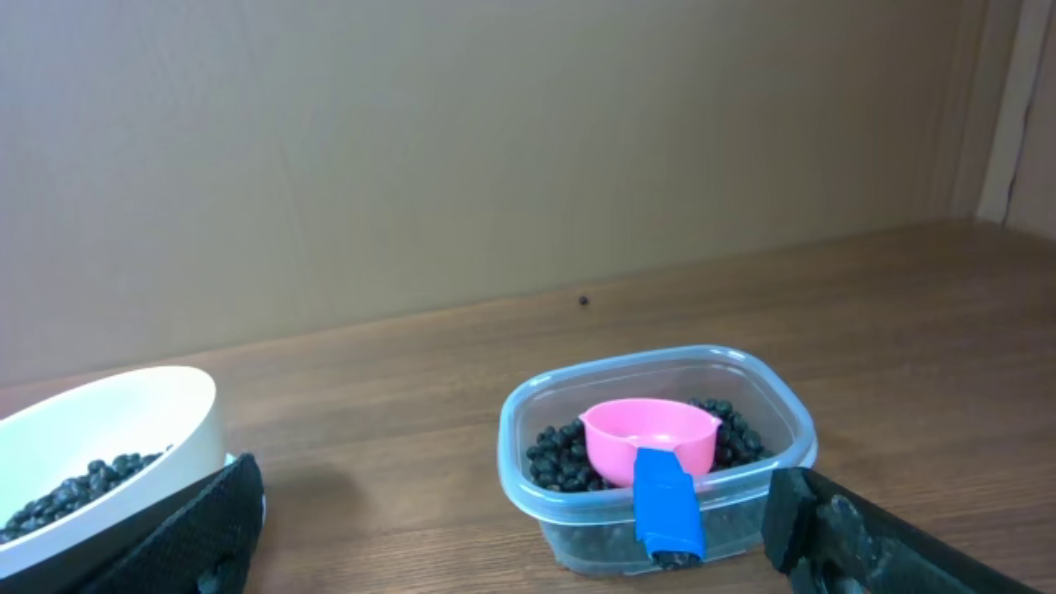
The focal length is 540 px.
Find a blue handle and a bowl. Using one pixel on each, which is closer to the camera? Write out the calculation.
Blue handle: at (669, 502), depth ≈ 20.8 cm
Bowl: at (99, 454), depth ≈ 37.6 cm
Comparison: 20.8 < 37.6
Answer: blue handle
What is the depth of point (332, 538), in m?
0.35
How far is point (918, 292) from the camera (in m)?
0.50
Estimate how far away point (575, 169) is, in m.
0.59
